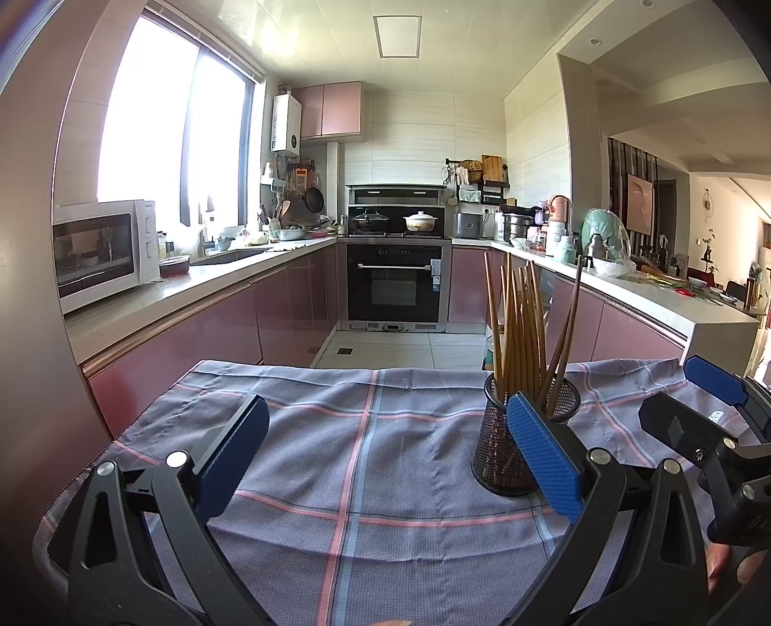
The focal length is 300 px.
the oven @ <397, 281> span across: 0.86 m
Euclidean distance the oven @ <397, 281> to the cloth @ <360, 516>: 2.20 m
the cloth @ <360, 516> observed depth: 0.20 m
